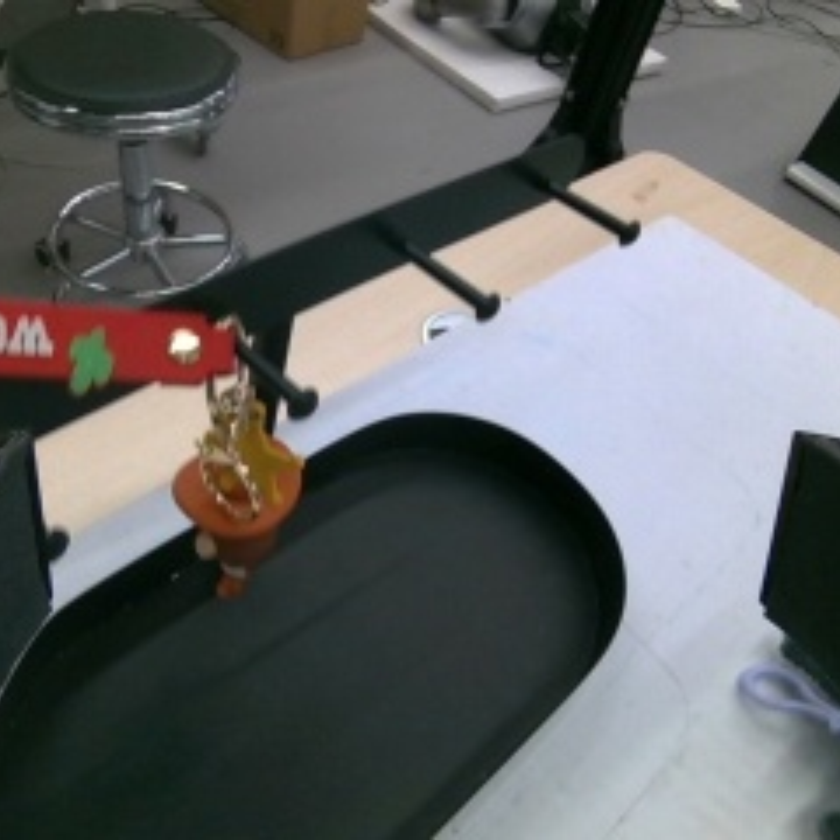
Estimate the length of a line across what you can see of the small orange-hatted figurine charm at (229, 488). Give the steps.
Real size: about 3.7 cm
Edge pixels: (181, 471), (293, 510)
Apparent size = sqrt((293 - 181)^2 + (510 - 471)^2) = 119 px
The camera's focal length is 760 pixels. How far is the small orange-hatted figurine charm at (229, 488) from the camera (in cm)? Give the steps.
Depth = focal length * real size / apparent size = 760 * 3.7 / 119 = 23.6 cm
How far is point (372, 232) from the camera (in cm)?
22.2
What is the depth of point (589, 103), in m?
1.34
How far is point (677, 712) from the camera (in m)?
0.34
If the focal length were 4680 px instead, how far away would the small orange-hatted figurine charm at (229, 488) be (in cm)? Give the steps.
Depth = focal length * real size / apparent size = 4680 * 3.7 / 119 = 145.5 cm
